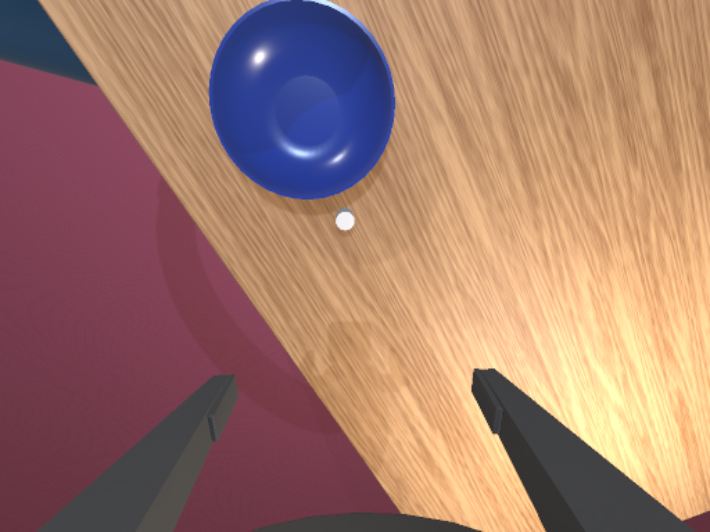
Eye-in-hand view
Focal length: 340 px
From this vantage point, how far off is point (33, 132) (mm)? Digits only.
907
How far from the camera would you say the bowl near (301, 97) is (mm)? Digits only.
323
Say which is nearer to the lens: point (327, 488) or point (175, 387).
point (175, 387)
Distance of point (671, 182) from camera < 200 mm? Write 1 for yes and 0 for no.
0
